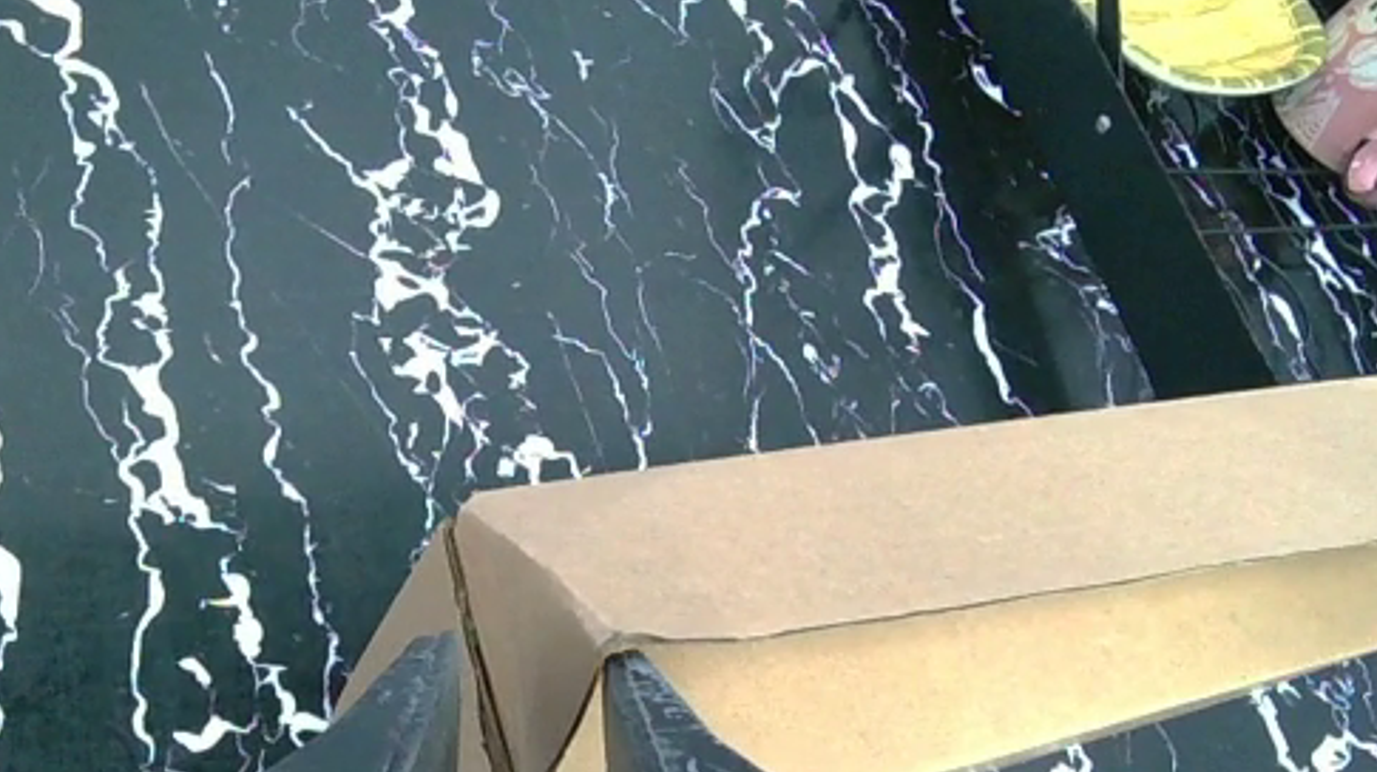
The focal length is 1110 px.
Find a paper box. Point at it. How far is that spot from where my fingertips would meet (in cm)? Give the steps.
Where the fingertips would meet: at (537, 670), depth ≈ 14.9 cm
Paper box: at (892, 614), depth ≈ 16.4 cm
Forward = object depth - fingertip depth = 16.4 - 14.9 = 1.5 cm
Right of the fingertips ≈ 5.3 cm
Down from the fingertips ≈ -0.6 cm
Total distance = √(forward² + right² + down²) = √(1.5² + 5.3² + (-0.6)²) = 5.5 cm
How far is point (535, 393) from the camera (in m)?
0.418
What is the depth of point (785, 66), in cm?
52.5
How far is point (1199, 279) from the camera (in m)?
0.454
